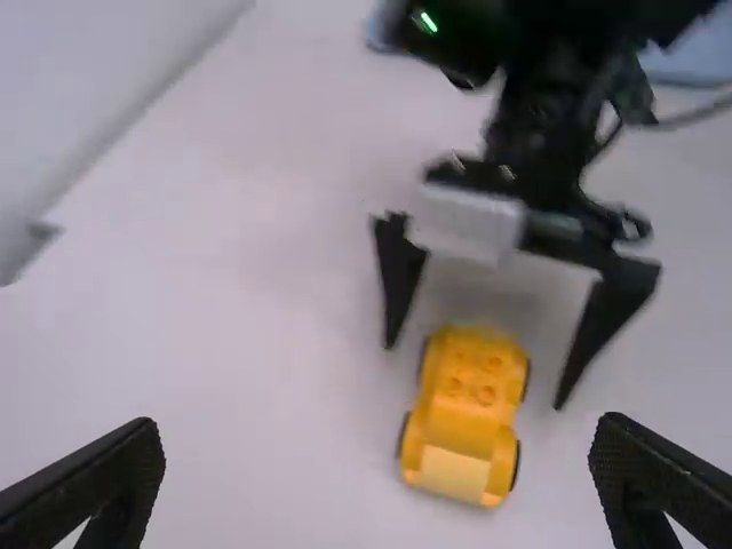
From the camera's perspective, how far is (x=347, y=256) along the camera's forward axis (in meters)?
0.342

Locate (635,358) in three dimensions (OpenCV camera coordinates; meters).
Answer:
(0.163, 0.050, 0.279)

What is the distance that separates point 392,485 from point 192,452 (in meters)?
0.120

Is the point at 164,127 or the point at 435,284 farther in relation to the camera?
the point at 164,127

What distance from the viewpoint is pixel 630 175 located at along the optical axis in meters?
0.369

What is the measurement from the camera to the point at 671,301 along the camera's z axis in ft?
0.985

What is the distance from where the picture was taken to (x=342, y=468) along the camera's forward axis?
0.832 ft

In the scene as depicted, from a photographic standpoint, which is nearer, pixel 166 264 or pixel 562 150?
pixel 562 150

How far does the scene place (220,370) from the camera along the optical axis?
294 mm

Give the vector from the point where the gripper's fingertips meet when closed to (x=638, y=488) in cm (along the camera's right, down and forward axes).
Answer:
(4.6, 0.3, -1.6)

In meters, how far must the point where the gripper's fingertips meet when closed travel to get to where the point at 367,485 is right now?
0.173

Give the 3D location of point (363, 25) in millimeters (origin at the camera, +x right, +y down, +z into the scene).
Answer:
(-16, -312, 546)

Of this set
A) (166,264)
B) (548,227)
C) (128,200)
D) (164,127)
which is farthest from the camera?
(164,127)

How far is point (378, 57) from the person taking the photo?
502 millimetres

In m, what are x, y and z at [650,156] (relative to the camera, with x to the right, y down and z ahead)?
(0.236, -0.106, 0.381)

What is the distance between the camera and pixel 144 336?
0.313 metres

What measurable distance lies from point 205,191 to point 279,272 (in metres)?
0.122

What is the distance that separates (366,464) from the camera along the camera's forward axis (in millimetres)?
254

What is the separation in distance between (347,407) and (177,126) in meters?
0.351

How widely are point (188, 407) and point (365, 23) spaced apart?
490 millimetres

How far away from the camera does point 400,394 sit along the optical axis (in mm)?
277

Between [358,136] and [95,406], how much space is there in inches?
12.04

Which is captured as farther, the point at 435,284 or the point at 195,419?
the point at 435,284

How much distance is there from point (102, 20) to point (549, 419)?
20.03 inches

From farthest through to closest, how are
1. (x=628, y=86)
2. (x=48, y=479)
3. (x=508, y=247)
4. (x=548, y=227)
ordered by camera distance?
(x=628, y=86) > (x=548, y=227) > (x=508, y=247) > (x=48, y=479)

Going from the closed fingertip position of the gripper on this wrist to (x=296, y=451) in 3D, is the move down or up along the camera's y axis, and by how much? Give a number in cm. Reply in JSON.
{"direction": "down", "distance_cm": 6.7}

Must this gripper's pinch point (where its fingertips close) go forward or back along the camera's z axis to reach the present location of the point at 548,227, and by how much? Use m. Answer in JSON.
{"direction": "forward", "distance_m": 0.105}
